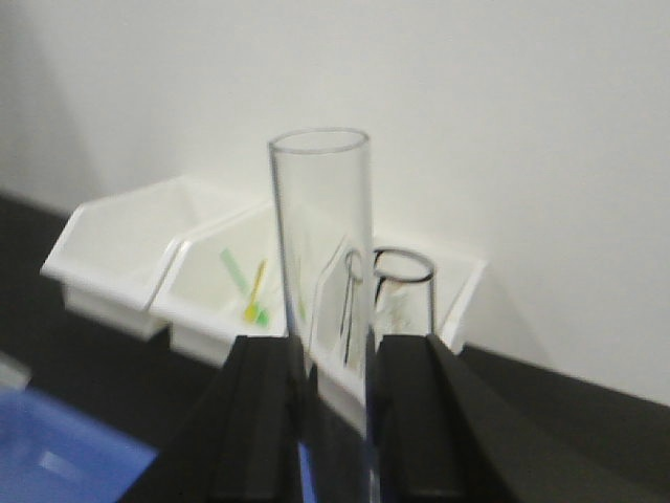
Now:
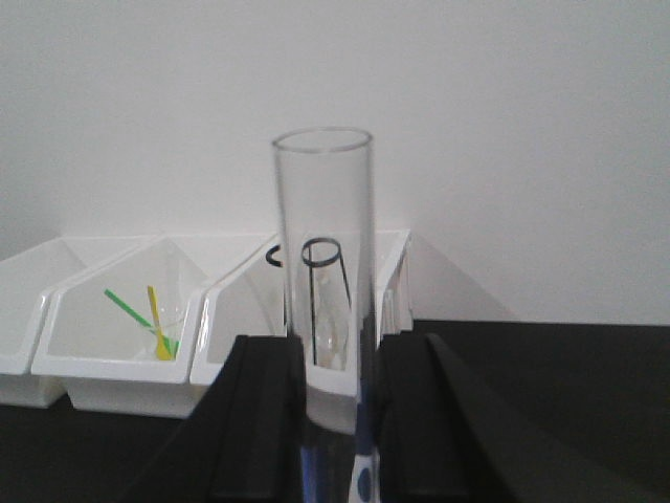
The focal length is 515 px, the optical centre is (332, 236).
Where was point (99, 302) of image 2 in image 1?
[213, 256]
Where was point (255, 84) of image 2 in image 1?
[389, 101]
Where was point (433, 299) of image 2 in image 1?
[491, 330]
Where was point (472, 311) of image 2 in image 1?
[523, 351]
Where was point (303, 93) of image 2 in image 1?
[429, 121]
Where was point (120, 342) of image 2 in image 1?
[219, 291]
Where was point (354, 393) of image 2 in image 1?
moved
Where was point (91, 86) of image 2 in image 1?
[243, 62]
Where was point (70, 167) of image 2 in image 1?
[205, 124]
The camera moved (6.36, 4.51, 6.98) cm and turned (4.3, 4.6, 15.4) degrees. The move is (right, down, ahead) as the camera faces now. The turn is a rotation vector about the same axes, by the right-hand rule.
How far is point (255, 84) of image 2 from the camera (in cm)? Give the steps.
Same point in image 1: (389, 101)
Lens distortion: small
Without the rotation = (389, 101) rotated by (-4.3, -4.6, -15.4) degrees = (315, 137)
Disparity in x = 315 - 255 = 60 px
Pixels from centre = 315 - 332 = -17 px
Depth = (focal length × move right - pixels from centre × move ahead) / disparity = (515 × 6.36 - (-17) × 6.98) / 60 = (3275.4 - (-118.66)) / 60 = 3394.06 / 60 = 56.6 cm
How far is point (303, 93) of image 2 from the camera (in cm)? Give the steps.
Same point in image 1: (429, 121)
Lens distortion: small
Without the rotation = (429, 121) rotated by (-4.3, -4.6, -15.4) degrees = (358, 146)
Disparity in x = 358 - 303 = 55 px
Pixels from centre = 358 - 332 = 26 px
Depth = (focal length × move right - pixels from centre × move ahead) / disparity = (515 × 6.36 - 26 × 6.98) / 55 = (3275.4 - 181.48) / 55 = 3093.92 / 55 = 56.3 cm
